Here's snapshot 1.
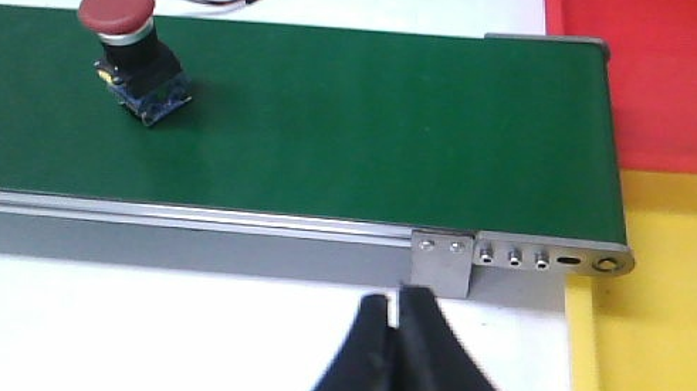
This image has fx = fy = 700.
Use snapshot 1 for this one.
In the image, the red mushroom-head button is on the left.
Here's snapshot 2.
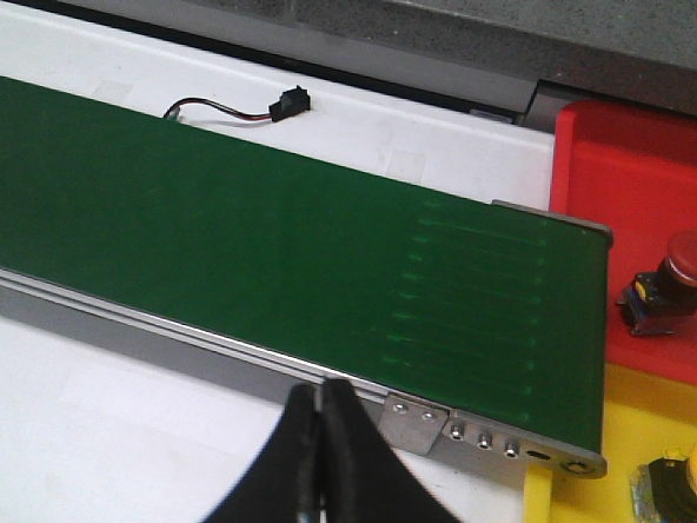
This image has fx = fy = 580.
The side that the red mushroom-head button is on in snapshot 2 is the right.
